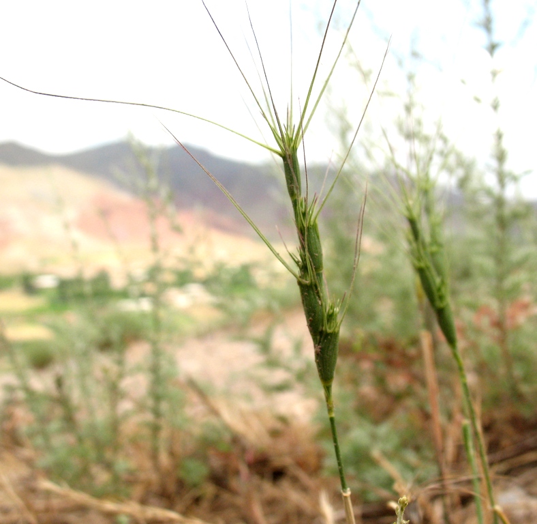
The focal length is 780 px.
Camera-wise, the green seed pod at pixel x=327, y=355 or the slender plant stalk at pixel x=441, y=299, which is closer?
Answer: The green seed pod is closest.
